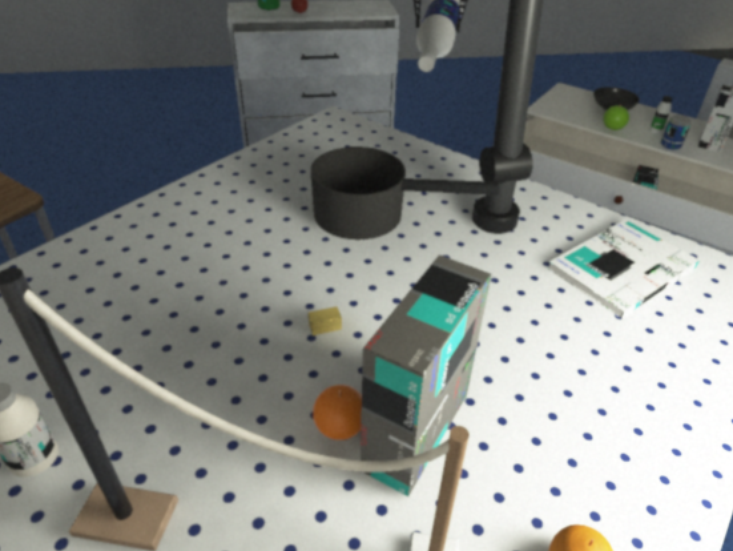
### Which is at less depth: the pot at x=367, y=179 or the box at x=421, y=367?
the box

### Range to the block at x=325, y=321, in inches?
33.4 inches

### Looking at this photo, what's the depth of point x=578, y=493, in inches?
26.6 inches

